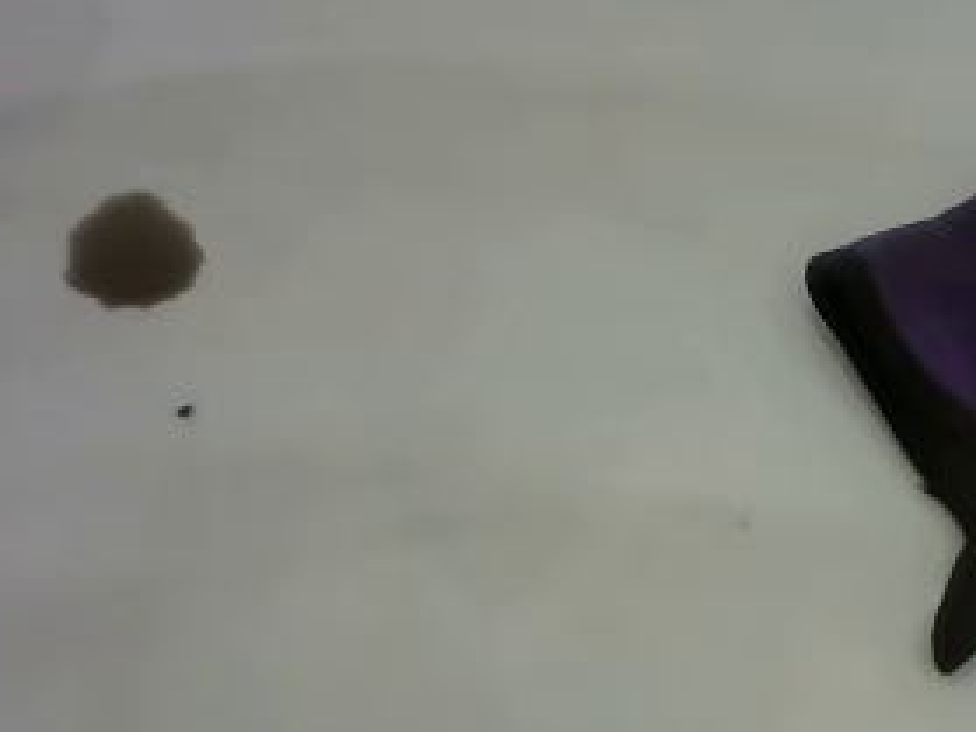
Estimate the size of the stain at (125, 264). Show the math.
Actual size ≈ 3.3 cm
Edge pixels: (93, 297), (174, 215)
Size in pixels = √((174 − 93)² + (297 − 215)²) = 115 px
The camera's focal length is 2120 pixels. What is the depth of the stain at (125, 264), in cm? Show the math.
Distance from the camera = focal length × actual size ÷ size in pixels = 2120 × 3.3 ÷ 115 = 60.8 cm
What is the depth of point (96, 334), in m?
0.579
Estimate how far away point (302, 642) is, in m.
0.533
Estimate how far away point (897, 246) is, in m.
0.591
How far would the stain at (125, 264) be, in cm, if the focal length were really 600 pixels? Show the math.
Distance from the camera = focal length × actual size ÷ size in pixels = 600 × 3.3 ÷ 115 = 17.2 cm
